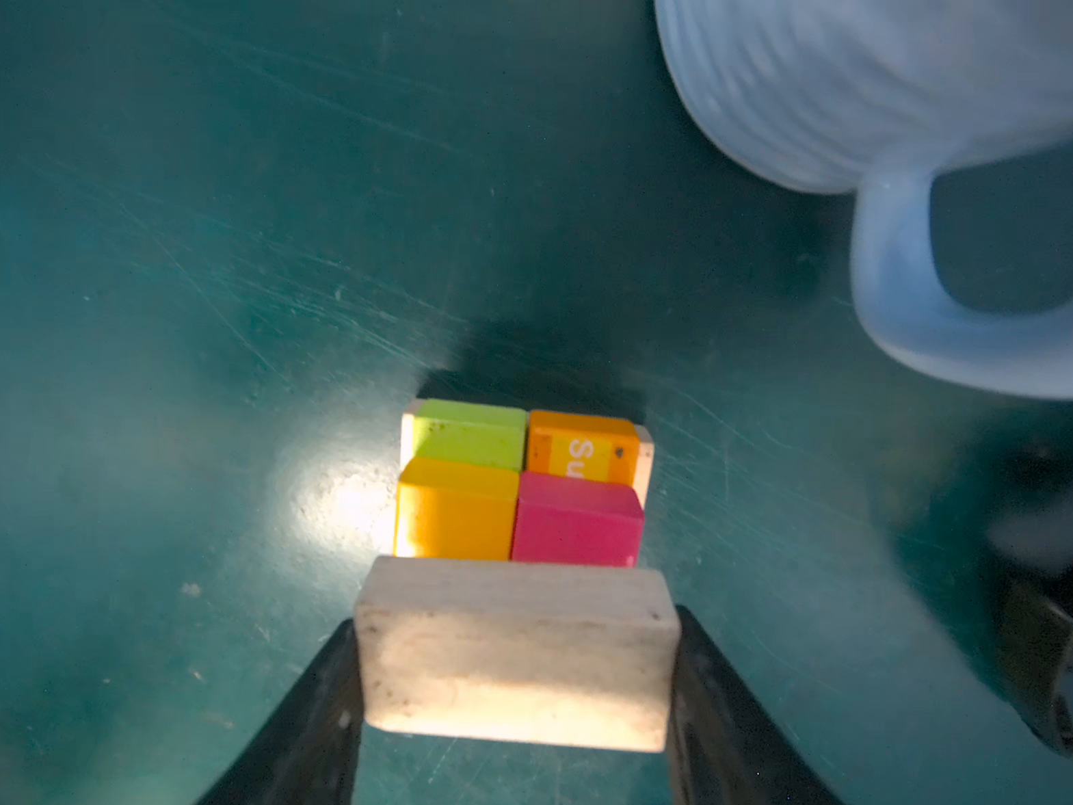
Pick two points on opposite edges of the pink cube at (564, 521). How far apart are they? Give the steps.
True size ~ 3.0 cm
Endpoints: (516, 515), (643, 533)
Size in pixels = sqrt((643 - 516)**2 + (533 - 515)**2) = 128 px
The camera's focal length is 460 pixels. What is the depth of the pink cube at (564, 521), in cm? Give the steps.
Depth = focal length * true size / size in pixels = 460 * 3.0 / 128 = 10.8 cm
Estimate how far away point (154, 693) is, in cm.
19.4
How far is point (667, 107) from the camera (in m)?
0.123
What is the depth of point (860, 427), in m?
0.140
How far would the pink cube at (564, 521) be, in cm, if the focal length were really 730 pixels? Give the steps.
Depth = focal length * true size / size in pixels = 730 * 3.0 / 128 = 17.1 cm
